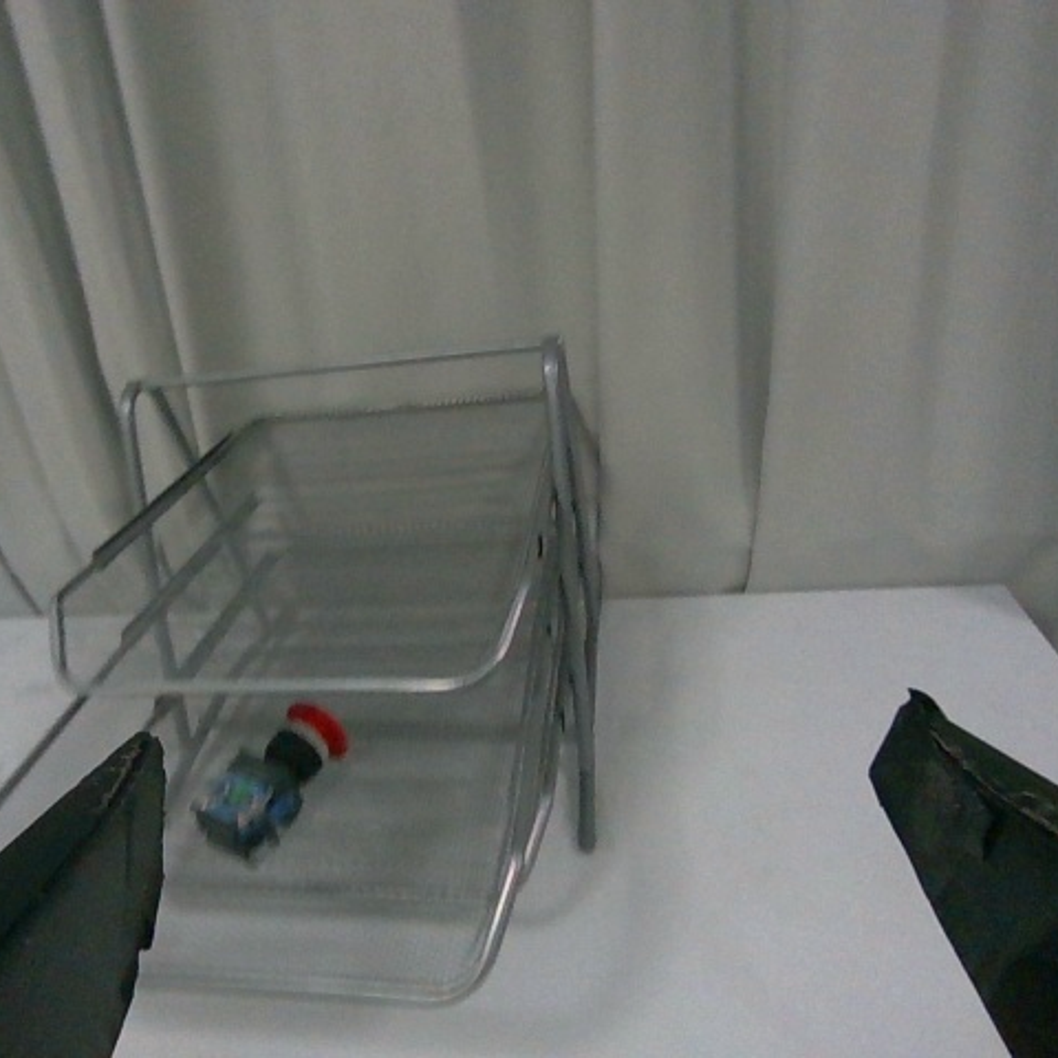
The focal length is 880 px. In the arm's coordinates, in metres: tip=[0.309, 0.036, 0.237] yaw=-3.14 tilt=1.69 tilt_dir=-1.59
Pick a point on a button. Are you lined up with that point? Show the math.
Button: at (270, 776)
Spot straight below the gripper: below the image
Gap right in the image ≈ -0.110 m
Gap up in the image ≈ 0.254 m
Image right, in the arm's axes = (cos(yaw), sin(yaw)) = (cos(-3.14), sin(-3.14)) = (-1.000, -0.002)
Image up, in the arm's axes = (-sin(yaw), cos(yaw)) = (0.002, -1.000)
Move = gap right · image right + gap up · image up = -0.110 · (-1.000, -0.002) + 0.254 · (0.002, -1.000) = (0.111, -0.254) m
New position = tip + move = (0.309, 0.036) + (0.111, -0.254) = (0.420, -0.218) m
Length of the move = √(0.111² + (-0.254)²) = 0.277 m
Lined up (within 0.02 m)? 0.277 ≥ 0.02, so no
